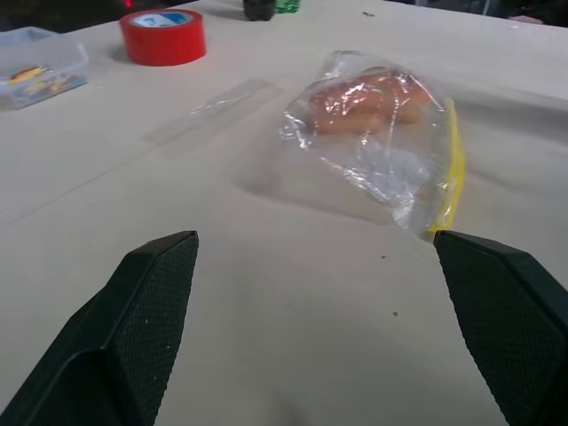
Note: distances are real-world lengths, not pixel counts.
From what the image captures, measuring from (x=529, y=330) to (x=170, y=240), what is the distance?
0.259 feet

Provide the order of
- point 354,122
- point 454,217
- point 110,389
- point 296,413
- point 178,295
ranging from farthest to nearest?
point 354,122
point 454,217
point 296,413
point 178,295
point 110,389

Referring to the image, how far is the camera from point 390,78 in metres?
0.320

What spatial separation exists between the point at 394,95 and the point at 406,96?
12mm

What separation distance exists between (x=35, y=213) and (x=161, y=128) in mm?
134

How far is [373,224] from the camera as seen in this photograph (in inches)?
9.18

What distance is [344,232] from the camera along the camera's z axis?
22.7 cm

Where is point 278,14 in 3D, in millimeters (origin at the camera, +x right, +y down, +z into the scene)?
(-12, -382, 650)

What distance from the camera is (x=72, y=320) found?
0.061m

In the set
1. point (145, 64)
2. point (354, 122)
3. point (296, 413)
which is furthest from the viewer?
point (145, 64)

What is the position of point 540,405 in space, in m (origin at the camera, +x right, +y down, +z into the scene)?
(0.045, 0.033, 0.061)

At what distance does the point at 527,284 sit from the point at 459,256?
0.024 meters

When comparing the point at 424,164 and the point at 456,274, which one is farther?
the point at 424,164

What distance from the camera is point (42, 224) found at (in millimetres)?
237

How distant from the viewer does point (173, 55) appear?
46.2 centimetres

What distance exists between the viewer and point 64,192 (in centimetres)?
26.3

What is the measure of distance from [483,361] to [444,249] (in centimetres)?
3.1

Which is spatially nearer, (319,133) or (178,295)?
(178,295)

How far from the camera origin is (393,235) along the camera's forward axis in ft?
0.740

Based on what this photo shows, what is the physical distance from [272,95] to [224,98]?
0.052 meters

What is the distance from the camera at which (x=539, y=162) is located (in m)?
0.288

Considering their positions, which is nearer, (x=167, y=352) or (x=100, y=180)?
(x=167, y=352)

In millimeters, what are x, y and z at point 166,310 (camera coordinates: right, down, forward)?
(-26, 20, 76)
